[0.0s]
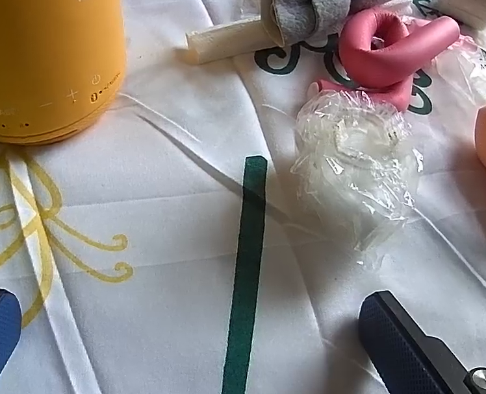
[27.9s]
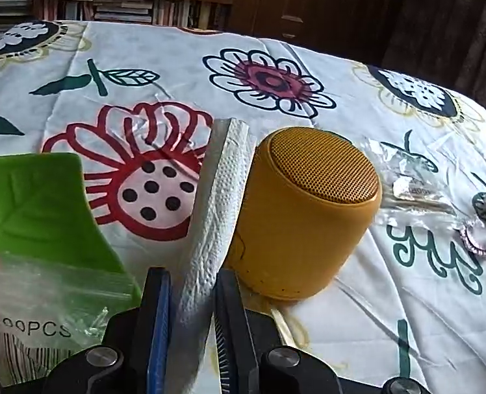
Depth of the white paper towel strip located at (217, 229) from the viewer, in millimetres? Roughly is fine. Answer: 127 mm
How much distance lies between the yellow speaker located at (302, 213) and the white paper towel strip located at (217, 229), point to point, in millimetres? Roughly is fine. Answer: 64 mm
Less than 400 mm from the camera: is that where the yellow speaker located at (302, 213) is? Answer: yes
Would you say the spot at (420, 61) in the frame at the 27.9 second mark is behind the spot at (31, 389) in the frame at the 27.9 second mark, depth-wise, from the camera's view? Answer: yes
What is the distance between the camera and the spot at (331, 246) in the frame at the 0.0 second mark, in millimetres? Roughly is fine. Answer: 129 mm
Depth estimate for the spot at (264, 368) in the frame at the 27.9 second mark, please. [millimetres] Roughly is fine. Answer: 81 mm
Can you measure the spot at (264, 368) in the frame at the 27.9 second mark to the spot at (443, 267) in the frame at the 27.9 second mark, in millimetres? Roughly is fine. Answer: 253 mm
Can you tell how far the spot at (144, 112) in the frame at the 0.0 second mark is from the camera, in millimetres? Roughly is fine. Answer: 151 mm
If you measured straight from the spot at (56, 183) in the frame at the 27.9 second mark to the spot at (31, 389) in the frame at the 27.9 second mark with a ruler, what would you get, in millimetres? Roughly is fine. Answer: 162 mm
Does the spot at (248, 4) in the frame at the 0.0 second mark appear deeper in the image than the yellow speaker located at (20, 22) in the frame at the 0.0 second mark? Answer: yes
